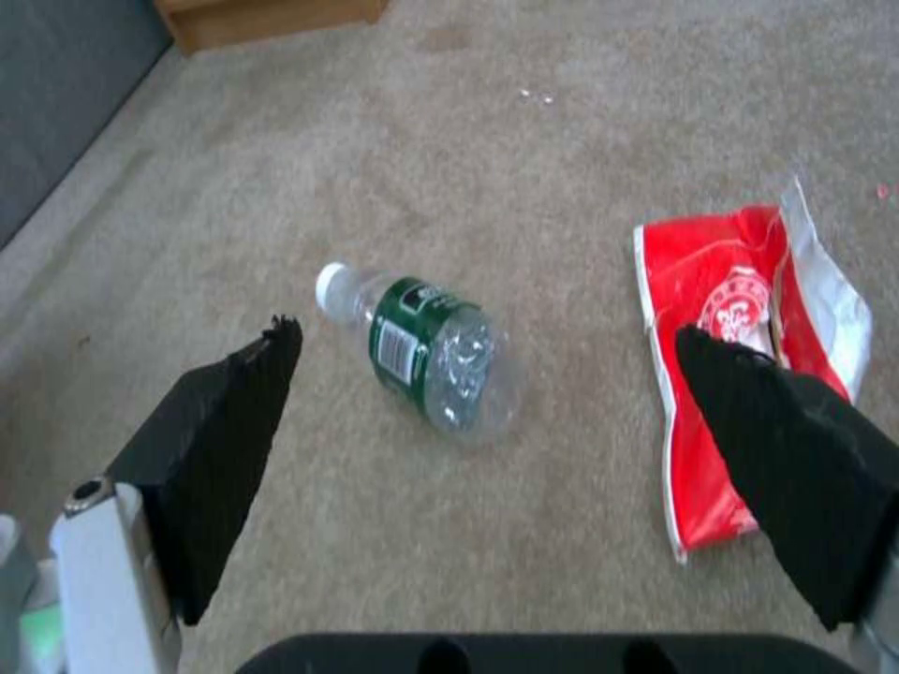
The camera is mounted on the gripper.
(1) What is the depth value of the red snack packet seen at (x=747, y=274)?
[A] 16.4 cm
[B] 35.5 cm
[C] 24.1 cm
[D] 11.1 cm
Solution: [C]
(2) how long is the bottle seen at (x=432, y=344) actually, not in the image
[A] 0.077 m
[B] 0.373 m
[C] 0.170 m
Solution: [C]
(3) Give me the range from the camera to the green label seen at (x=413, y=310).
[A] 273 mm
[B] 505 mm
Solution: [A]
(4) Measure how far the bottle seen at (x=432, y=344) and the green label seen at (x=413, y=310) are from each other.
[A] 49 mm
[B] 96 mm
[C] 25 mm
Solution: [C]
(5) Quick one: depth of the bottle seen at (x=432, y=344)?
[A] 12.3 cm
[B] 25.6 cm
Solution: [B]
